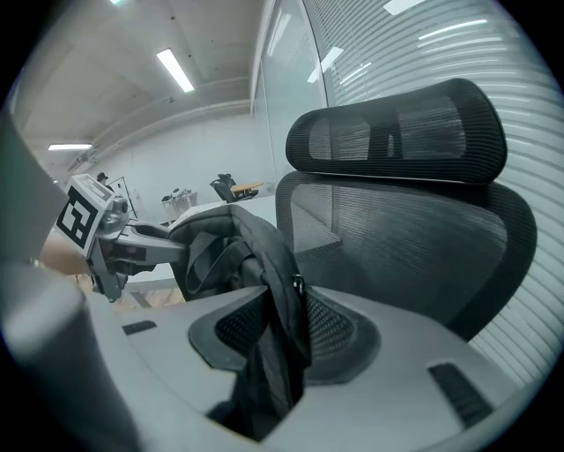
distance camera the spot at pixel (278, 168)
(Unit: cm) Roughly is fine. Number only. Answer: 127
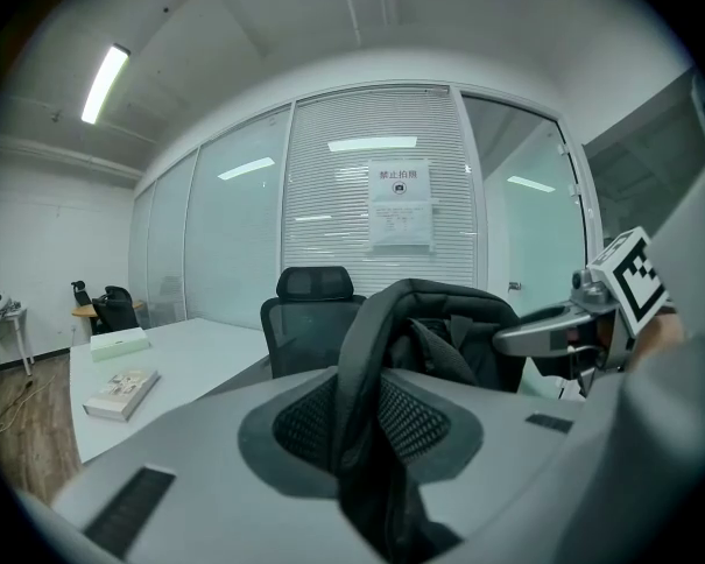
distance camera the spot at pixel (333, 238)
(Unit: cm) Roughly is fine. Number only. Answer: 90
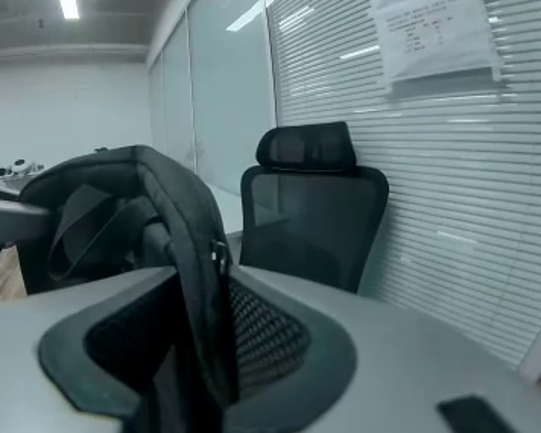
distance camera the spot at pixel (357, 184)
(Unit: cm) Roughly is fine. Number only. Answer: 71
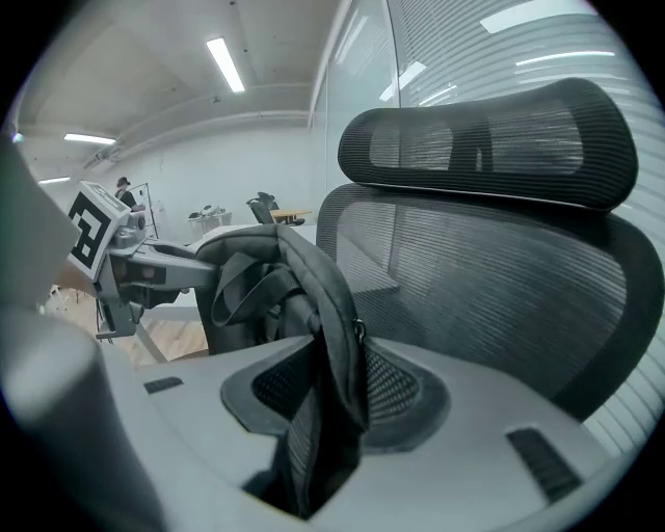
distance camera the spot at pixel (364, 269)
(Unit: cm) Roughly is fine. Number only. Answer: 28
